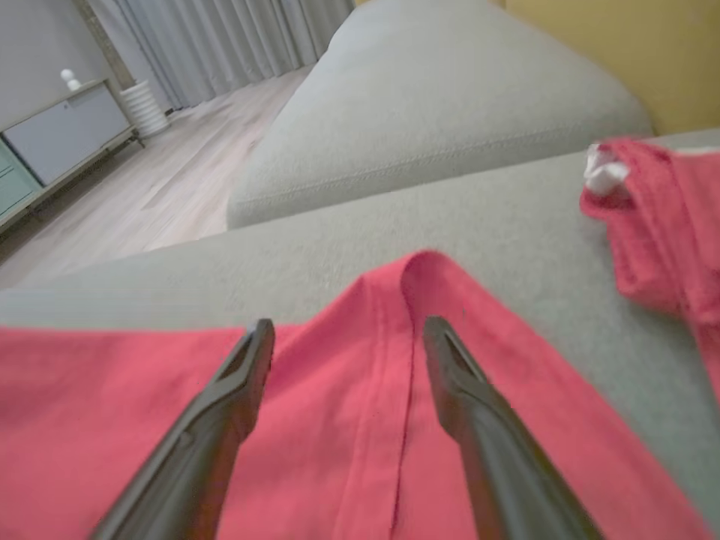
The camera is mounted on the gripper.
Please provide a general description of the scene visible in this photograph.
The photograph shows an indoor living space viewed past the two dark fingers of a gripper. A reddish-pink cloth lies over a grey upholstered surface in the foreground. Wood-look flooring, a low cabinet and a long curtain are visible in the background.
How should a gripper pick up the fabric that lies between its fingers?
Pinch the raised fold gently and lift.
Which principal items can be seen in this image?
Cloth, upholstered seating, cabinet, curtain, white ribbed pot, gripper fingers
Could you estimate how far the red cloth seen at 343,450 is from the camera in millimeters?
Roughly 131 mm
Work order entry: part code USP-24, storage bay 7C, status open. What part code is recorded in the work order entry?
USP-24
